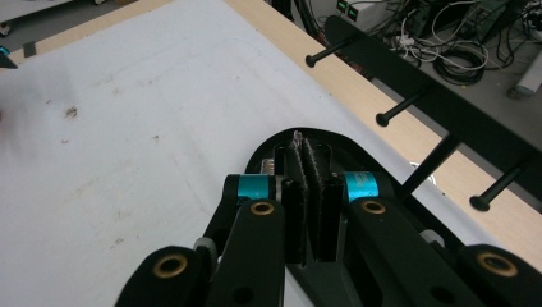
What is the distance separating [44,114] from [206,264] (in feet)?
1.66

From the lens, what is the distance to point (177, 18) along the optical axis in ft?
1.75

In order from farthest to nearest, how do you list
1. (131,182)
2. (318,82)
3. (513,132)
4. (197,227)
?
(318,82)
(131,182)
(197,227)
(513,132)

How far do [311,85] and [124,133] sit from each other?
284 mm

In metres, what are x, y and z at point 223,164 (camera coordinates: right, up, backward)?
(-0.062, -0.015, -0.365)

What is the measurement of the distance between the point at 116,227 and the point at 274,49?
1.161ft

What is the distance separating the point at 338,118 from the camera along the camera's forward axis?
15.31 inches

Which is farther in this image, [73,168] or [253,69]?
[253,69]

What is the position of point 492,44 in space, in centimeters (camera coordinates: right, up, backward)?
(115.2, 56.5, -143.0)

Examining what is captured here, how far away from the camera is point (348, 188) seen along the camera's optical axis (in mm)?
83

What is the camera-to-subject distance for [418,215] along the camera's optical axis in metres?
0.30

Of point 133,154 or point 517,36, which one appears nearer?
point 133,154

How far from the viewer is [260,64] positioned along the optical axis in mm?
455

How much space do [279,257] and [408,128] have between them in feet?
1.26

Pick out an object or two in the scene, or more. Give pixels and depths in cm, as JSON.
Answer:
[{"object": "tray", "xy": [263, 149], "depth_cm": 35.2}]

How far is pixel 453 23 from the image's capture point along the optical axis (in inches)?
56.53

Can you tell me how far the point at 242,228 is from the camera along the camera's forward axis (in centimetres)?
6.4

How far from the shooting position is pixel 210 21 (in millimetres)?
523
